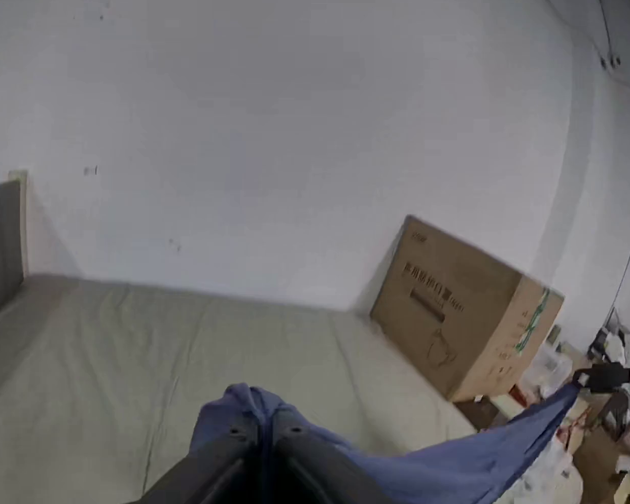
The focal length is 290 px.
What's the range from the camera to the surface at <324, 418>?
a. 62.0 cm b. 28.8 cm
a
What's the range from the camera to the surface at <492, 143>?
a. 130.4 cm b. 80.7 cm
a
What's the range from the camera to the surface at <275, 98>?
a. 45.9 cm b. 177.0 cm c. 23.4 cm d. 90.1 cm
d
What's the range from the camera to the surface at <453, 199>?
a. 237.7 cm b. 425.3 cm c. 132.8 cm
c
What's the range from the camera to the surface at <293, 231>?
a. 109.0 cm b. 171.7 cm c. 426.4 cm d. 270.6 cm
a
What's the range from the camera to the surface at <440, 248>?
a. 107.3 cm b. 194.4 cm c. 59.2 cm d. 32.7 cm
a
